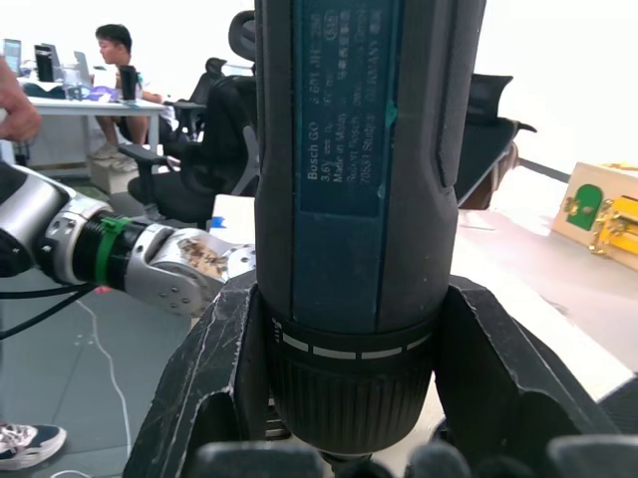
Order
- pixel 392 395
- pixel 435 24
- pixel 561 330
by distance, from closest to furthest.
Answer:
1. pixel 435 24
2. pixel 392 395
3. pixel 561 330

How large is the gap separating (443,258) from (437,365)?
0.029m

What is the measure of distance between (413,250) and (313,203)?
1.8 centimetres

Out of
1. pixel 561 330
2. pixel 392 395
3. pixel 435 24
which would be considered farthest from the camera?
pixel 561 330

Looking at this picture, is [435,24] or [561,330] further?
[561,330]

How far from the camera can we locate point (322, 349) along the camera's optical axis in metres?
0.072

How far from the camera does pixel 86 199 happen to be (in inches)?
12.07

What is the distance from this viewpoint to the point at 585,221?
2.168 ft

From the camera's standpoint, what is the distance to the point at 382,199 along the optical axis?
62 millimetres

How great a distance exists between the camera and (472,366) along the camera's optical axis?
0.224 feet

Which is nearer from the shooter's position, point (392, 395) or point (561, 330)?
point (392, 395)

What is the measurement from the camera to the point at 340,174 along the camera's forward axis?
62 mm

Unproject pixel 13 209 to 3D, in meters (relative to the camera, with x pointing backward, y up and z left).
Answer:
(-0.268, 0.018, 0.214)

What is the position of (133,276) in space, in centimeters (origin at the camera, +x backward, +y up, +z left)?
(-28.1, -2.9, 13.7)

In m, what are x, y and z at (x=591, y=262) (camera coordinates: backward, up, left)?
(-0.598, -0.041, -0.410)

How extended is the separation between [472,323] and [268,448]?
40 millimetres

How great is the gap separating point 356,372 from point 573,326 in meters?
0.440

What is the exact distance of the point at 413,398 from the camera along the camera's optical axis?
3.22 inches

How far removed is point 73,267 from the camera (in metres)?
0.285

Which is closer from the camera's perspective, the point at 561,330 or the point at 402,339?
the point at 402,339

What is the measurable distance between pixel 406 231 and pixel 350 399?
3.6cm

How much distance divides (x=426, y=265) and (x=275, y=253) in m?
0.026

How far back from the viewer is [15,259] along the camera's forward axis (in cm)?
27.0
